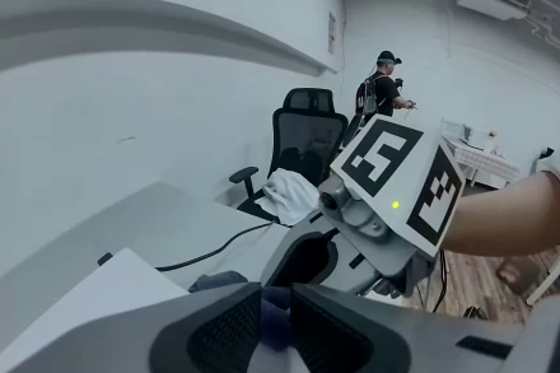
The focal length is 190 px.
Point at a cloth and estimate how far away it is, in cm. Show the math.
Pixel: (292, 196)
Edges: (274, 214), (304, 178)
Span in the image = sqrt((304 - 274)^2 + (214 - 178)^2) = 47 px
Actual span: about 29.7 cm
Depth = focal length * actual span / span in the image = 190 * 29.7 / 47 = 120.1 cm
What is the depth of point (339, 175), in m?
0.151
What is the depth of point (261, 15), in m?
0.896
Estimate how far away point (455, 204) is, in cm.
10.7
